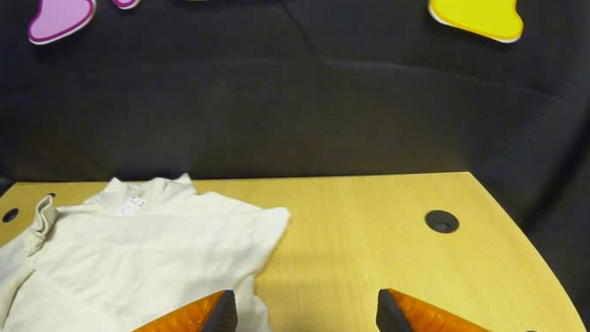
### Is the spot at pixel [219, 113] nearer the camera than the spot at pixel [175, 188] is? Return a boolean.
true

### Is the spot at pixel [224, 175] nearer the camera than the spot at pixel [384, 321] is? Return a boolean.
false

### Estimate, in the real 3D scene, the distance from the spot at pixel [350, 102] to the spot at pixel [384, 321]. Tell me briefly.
Close to 12.6 in.

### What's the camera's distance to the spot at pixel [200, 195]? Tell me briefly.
Depth: 16.7 in.

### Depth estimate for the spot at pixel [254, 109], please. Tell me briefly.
I'd say 14.7 in.

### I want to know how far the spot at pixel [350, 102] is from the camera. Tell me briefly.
14.7 in from the camera.

